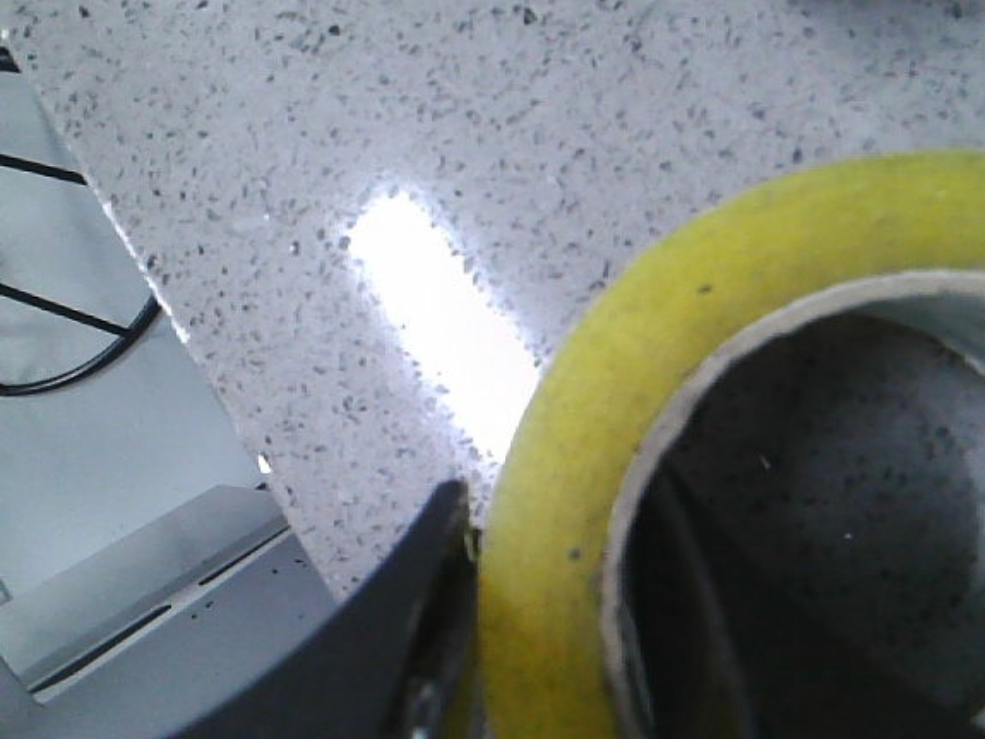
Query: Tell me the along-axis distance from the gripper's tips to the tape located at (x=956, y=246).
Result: Roughly 0.6 cm
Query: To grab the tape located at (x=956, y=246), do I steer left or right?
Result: Right
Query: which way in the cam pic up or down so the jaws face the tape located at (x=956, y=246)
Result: Up
